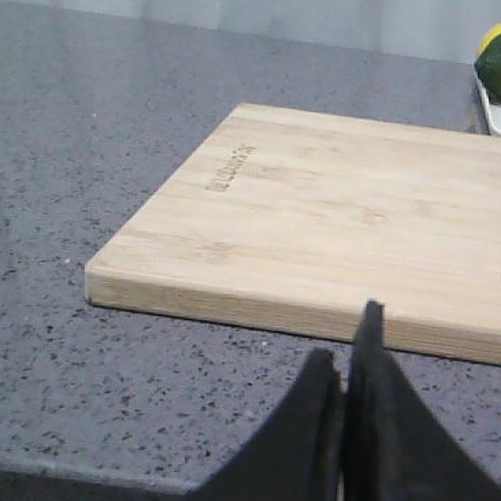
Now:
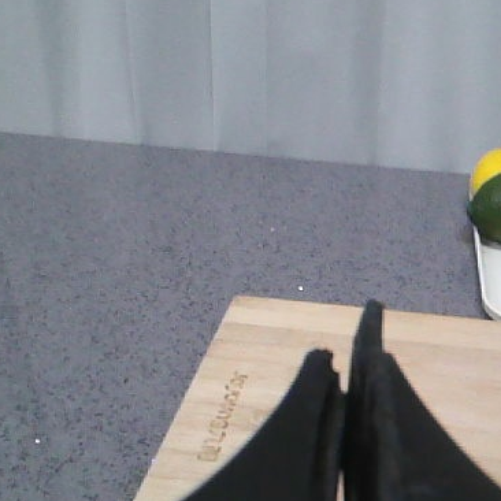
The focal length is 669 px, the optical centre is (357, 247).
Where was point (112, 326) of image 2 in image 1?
[113, 122]
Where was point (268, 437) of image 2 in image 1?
on the gripper
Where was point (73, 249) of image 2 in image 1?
[71, 74]
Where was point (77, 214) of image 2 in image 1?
[75, 55]
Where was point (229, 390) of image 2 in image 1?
[236, 154]
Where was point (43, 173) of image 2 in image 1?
[40, 28]
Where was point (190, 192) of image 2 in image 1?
[191, 52]
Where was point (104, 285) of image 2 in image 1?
[104, 97]
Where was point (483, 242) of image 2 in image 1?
[489, 102]
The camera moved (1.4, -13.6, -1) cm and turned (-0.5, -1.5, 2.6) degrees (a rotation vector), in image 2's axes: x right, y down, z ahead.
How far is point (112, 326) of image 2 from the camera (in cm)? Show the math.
Same point in image 1: (113, 122)
Lens distortion: small
Without the rotation = (113, 122) rotated by (0.5, 1.5, -2.6) degrees = (127, 128)
Disparity in y = 128 - 326 = -198 px
Pixels from centre = 128 - 247 = -119 px
Depth = (focal length * move down - pixels from centre * move ahead) / disparity = (669 * (-13.6) - (-119) * (-1)) / (-198) = (-9098.4 - 119) / (-198) = -9217.4 / (-198) = 46.6 cm
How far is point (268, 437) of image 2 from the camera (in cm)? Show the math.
Same point in image 1: it moves with the camera, so can't triangulate
Depth by eye: about 8.6 cm
